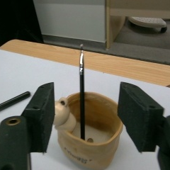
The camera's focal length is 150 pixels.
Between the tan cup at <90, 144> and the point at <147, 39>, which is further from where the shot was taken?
The farther one is the point at <147, 39>.
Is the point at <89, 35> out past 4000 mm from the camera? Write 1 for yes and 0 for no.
0
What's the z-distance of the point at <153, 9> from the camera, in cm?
Roughly 119.8 cm.
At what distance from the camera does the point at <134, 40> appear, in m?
Roughly 1.593 m.
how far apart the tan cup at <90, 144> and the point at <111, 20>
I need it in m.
Just about 1.405 m.
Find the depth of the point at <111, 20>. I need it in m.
I'd estimate 1.384 m.
